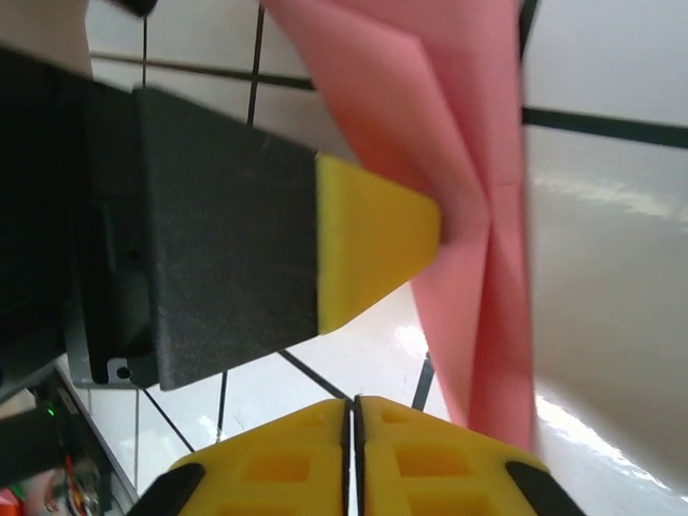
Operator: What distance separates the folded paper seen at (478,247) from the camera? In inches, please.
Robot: 4.2 inches
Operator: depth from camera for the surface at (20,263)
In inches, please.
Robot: 2.9 inches
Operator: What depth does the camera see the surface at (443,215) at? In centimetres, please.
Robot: 11.3 centimetres
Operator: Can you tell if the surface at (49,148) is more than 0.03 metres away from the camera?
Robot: yes
